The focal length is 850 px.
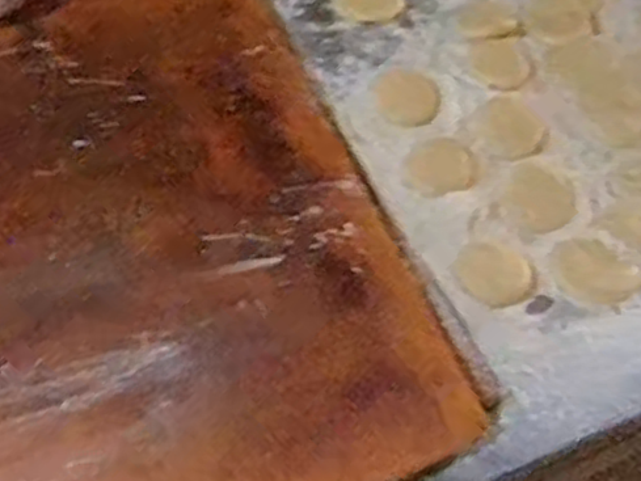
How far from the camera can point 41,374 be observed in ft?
2.034

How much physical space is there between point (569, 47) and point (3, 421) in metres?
0.589

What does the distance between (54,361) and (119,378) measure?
0.171 ft

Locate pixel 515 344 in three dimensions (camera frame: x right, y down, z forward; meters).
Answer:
(0.148, 0.079, 0.658)

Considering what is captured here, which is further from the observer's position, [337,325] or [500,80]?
[500,80]

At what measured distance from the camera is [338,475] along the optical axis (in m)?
0.594

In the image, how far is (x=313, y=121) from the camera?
2.445 ft

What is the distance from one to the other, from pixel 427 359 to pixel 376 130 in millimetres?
221

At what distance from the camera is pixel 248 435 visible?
0.601 metres

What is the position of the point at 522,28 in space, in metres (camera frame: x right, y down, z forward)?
(0.191, -0.201, 0.812)

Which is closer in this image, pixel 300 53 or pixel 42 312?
pixel 42 312

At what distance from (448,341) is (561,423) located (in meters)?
0.098

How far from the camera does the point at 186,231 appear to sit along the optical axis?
2.232 ft

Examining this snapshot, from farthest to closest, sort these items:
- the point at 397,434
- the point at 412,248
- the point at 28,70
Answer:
the point at 28,70
the point at 412,248
the point at 397,434

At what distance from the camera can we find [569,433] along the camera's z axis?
2.033 feet

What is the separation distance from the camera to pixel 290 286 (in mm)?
660

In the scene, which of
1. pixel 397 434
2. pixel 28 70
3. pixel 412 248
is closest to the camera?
pixel 397 434

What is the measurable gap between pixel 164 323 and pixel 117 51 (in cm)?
27.7

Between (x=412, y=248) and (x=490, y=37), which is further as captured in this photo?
(x=490, y=37)

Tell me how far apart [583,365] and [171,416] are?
306mm

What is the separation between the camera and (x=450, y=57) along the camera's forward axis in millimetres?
800

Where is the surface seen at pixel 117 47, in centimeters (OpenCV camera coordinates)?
(-18.7, -17.7, 77.5)

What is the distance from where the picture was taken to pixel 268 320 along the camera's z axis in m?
0.648
